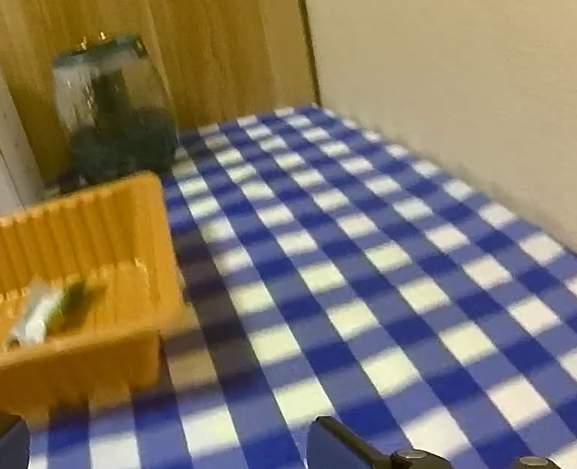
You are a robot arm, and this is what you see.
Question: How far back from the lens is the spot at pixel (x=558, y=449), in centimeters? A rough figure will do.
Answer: The spot at pixel (x=558, y=449) sits about 25 cm away.

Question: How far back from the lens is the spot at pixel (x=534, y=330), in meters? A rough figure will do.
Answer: Approximately 0.33 m.

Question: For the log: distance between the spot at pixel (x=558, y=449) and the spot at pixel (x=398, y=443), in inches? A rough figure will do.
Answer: The distance is about 3 in.

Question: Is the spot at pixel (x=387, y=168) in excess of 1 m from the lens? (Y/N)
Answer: N

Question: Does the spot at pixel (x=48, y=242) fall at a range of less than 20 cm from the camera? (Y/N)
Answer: N

